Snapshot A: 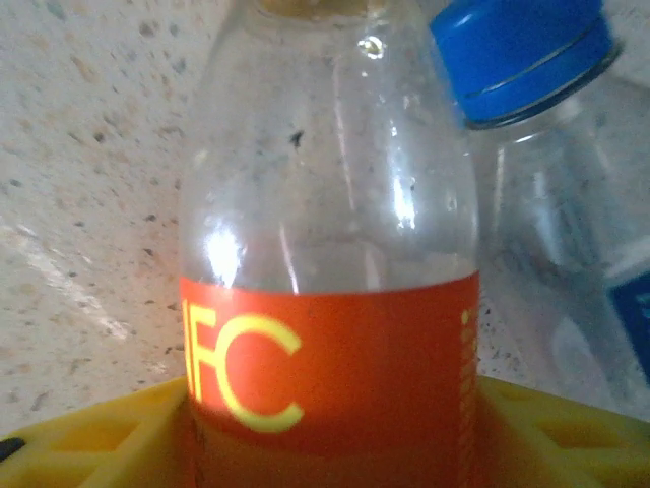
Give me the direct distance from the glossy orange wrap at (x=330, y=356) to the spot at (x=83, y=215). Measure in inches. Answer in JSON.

{"value_in": 3.0}

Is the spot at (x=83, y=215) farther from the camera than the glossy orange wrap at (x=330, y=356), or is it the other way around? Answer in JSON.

{"value": "spot at (x=83, y=215)"}

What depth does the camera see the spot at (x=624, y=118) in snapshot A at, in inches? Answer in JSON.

{"value_in": 4.8}

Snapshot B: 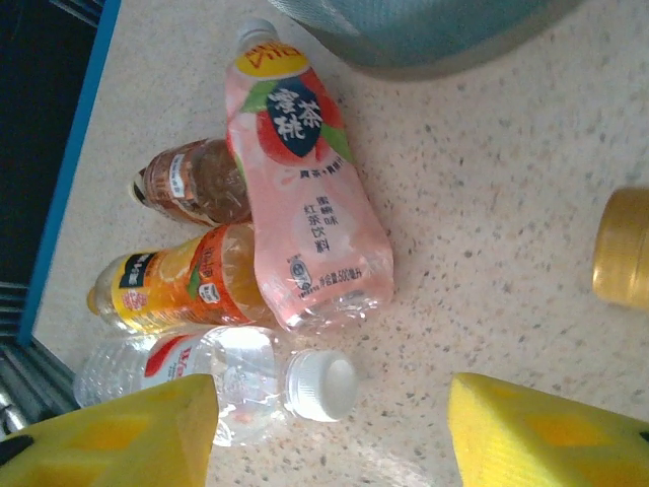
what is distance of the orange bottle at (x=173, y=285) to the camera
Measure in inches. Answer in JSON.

{"value_in": 9.3}

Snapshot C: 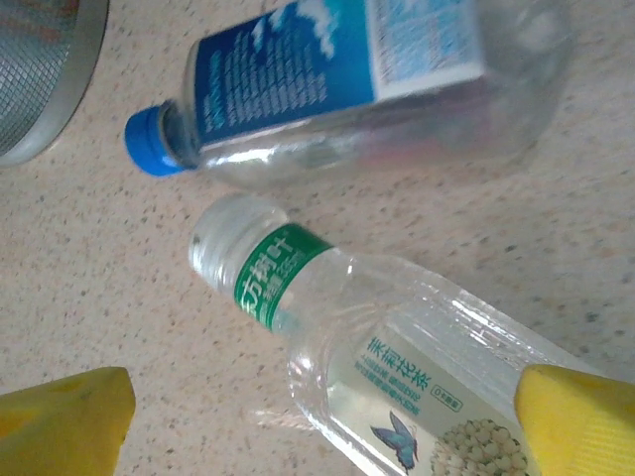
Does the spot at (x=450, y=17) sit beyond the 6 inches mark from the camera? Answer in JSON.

{"value": false}

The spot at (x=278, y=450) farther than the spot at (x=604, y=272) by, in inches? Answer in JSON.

{"value_in": 2.1}

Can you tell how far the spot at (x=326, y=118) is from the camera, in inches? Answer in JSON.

{"value_in": 4.5}

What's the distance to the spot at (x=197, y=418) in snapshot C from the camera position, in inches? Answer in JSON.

{"value_in": 8.1}

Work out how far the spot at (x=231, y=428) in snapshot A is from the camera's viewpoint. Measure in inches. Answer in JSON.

{"value_in": 2.5}

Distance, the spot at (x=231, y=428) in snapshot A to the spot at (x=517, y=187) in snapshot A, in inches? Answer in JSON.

{"value_in": 4.0}

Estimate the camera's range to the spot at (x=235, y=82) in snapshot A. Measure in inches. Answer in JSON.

{"value_in": 3.6}

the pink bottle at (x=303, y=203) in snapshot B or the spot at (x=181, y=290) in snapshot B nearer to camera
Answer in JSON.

{"value": "pink bottle at (x=303, y=203) in snapshot B"}

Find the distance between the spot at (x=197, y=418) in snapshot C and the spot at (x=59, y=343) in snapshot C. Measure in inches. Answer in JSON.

{"value_in": 4.8}

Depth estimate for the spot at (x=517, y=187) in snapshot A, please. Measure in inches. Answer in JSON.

{"value_in": 4.7}

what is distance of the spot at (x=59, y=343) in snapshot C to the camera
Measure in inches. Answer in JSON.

{"value_in": 10.0}

